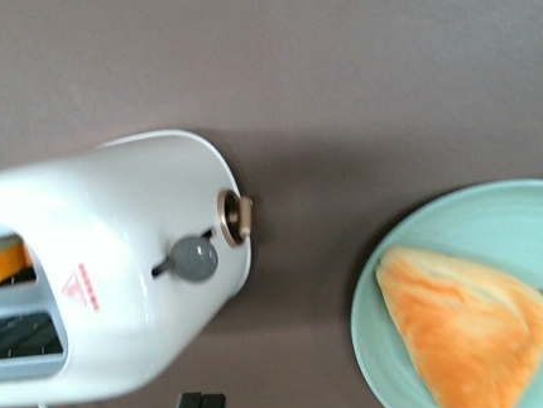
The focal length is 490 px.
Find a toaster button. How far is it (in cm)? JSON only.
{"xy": [193, 257], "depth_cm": 23.1}
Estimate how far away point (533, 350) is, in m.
0.304
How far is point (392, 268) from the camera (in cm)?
31.0
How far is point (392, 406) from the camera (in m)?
0.354
